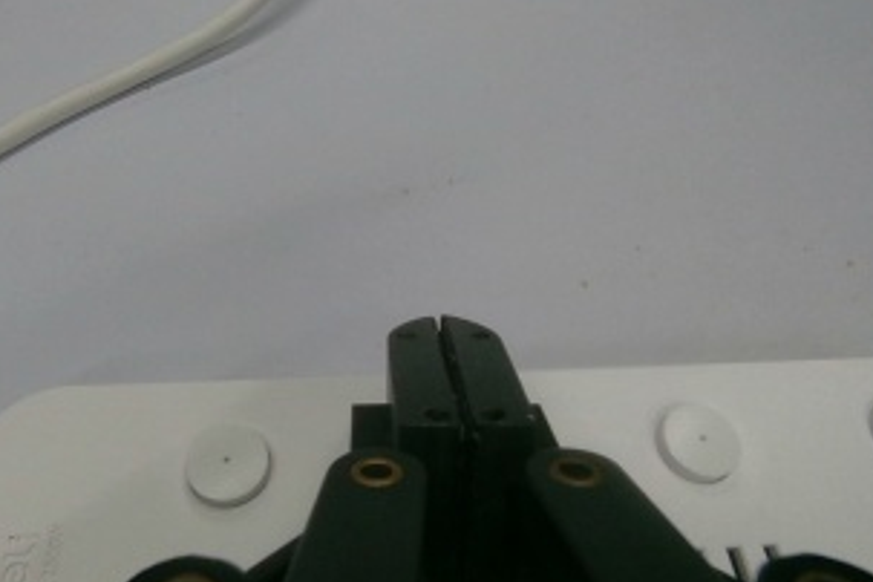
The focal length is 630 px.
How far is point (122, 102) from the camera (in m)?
0.202
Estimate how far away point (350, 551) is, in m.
0.060
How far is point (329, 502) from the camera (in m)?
0.067
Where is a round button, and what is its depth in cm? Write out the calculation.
Pixel: (229, 465)
Edge pixels: (185, 465), (272, 465)
Span in pixels = 272 - 185 = 87 px
Physical span ~ 1.4 cm
Distance = focal length * physical span / span in pixels = 630 * 1.4 / 87 = 10.1 cm
